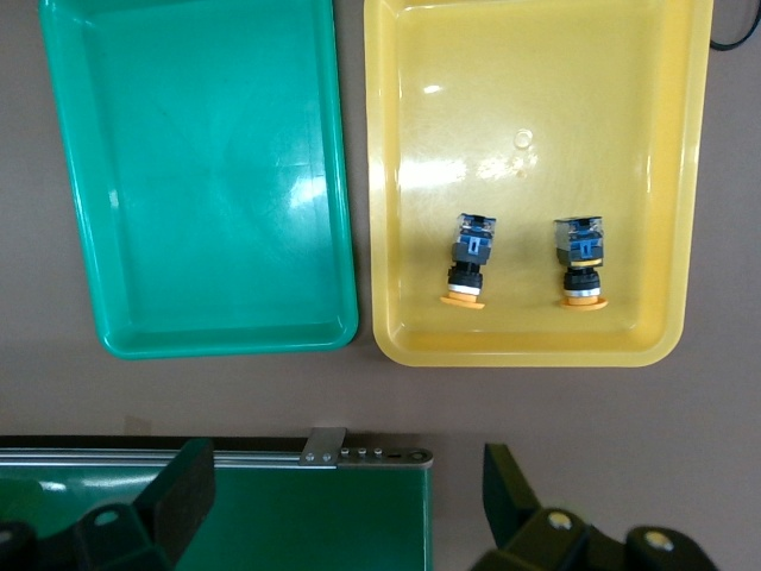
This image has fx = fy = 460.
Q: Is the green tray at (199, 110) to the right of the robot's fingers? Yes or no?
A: No
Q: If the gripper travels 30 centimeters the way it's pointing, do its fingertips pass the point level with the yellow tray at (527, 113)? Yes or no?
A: Yes
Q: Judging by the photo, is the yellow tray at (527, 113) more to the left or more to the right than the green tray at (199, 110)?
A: Right
